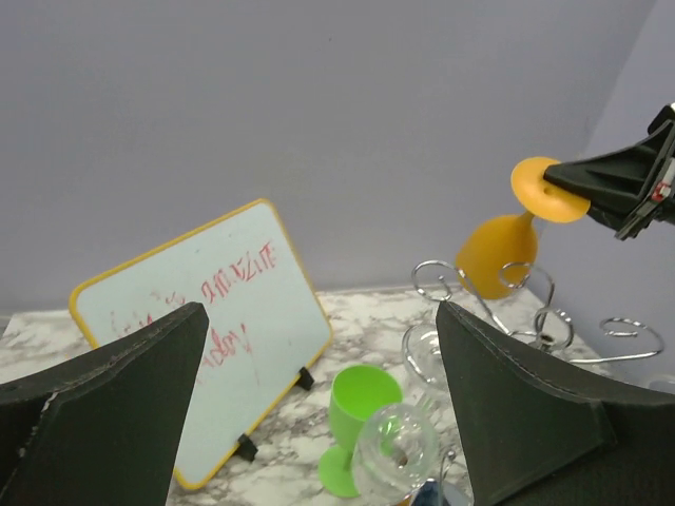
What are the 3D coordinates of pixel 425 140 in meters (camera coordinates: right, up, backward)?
(0.160, 0.222, -0.782)

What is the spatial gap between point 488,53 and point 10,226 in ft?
2.76

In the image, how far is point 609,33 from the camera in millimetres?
771

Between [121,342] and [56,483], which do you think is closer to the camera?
[56,483]

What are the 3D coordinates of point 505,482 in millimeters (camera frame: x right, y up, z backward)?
(36, -49, -90)

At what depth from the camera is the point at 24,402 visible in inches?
2.53

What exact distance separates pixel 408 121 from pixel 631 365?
2.198ft

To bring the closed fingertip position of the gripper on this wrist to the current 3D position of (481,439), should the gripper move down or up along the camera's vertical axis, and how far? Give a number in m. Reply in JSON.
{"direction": "down", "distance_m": 0.028}

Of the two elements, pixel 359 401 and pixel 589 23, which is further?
pixel 589 23

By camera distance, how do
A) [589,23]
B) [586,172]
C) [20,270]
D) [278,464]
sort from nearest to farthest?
[586,172]
[278,464]
[20,270]
[589,23]

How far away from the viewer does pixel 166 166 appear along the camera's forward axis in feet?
2.17

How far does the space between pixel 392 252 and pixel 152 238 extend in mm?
487

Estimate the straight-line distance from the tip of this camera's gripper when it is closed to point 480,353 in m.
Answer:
0.06

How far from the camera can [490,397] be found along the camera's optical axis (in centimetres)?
9.8

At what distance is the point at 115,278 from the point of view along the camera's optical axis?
46.9cm

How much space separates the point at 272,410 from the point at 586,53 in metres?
0.86

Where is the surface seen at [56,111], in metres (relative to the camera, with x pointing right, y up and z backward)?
(-0.400, 0.207, -0.574)

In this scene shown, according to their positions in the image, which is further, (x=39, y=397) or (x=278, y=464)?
(x=278, y=464)

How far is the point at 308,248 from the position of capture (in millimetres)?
840

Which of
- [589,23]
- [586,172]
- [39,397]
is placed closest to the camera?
[39,397]

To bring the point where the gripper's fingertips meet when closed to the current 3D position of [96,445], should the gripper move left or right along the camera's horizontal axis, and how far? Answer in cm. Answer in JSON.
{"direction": "left", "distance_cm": 4.2}

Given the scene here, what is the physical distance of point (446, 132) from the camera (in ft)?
2.58

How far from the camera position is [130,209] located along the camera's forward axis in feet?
2.24

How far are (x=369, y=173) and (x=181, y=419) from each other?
2.299 ft

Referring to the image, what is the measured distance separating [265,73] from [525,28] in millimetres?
462

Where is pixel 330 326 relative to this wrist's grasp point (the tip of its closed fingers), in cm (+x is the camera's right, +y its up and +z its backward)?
(-1.2, -10.4, -59.7)

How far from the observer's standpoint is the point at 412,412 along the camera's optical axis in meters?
0.34
